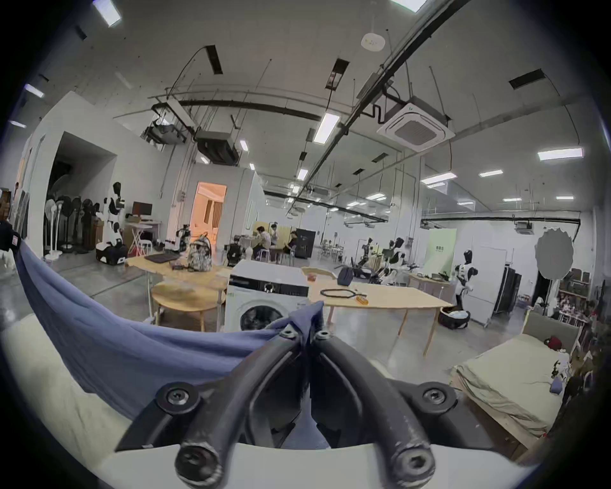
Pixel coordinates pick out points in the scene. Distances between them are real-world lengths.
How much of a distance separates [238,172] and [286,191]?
247.3 centimetres

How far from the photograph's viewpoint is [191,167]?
5.151 m

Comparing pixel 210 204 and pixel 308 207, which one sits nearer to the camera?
pixel 210 204

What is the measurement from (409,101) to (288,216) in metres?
6.186

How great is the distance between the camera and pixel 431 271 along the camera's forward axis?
402.7 centimetres

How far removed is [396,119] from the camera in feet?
7.118

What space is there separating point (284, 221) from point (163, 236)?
15.444ft

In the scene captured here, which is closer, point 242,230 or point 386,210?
point 242,230

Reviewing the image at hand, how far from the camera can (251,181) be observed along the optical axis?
19.062 feet

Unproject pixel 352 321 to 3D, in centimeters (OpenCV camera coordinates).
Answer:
(77.2, 127.0, 276.7)

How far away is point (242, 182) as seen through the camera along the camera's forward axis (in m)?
5.719

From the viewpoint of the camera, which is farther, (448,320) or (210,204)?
(210,204)

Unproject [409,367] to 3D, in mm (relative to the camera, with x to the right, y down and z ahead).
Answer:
(1190, 1408, 1545)

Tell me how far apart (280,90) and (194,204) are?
4.580 meters

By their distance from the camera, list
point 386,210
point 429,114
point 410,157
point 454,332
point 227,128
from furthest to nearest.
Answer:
point 386,210 → point 227,128 → point 410,157 → point 454,332 → point 429,114

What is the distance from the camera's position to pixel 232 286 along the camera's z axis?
1.180m

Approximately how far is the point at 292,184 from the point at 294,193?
0.415 metres

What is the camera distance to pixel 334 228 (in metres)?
7.590

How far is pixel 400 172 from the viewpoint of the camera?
591.7cm

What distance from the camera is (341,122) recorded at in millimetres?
3452

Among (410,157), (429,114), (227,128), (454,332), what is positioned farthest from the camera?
(227,128)

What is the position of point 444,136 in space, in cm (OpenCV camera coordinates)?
(232.3, -180.0, 206.8)

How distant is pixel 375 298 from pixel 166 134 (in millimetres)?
6366
